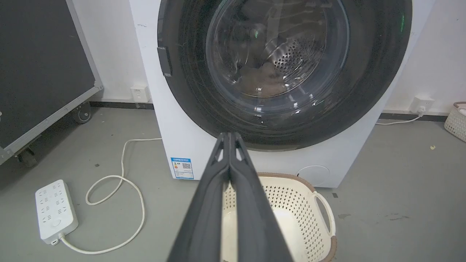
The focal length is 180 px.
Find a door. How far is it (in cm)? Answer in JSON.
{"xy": [204, 105], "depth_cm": 43.9}
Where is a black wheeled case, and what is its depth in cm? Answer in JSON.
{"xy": [40, 72], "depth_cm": 69.5}
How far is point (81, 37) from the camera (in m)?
0.89
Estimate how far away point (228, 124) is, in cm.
46.0
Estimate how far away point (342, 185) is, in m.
0.68
